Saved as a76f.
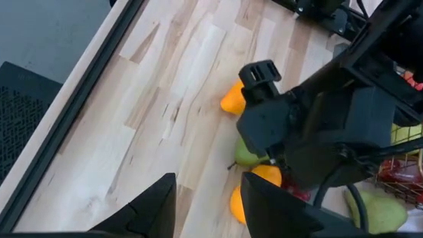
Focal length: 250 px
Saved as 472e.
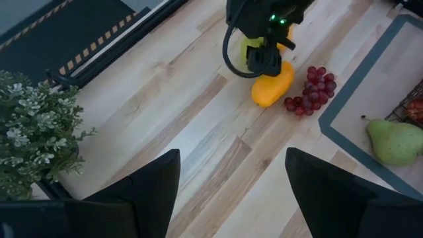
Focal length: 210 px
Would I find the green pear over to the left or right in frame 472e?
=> Right.
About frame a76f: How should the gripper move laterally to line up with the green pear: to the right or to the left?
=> Right.
